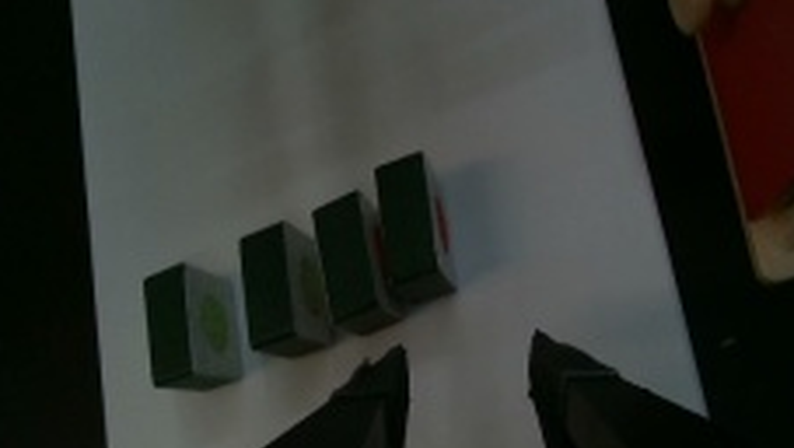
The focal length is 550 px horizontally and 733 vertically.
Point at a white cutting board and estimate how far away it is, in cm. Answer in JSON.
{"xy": [257, 71], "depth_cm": 26.9}
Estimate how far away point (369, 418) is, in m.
0.10
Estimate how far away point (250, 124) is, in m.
0.27
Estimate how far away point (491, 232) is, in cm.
23.4
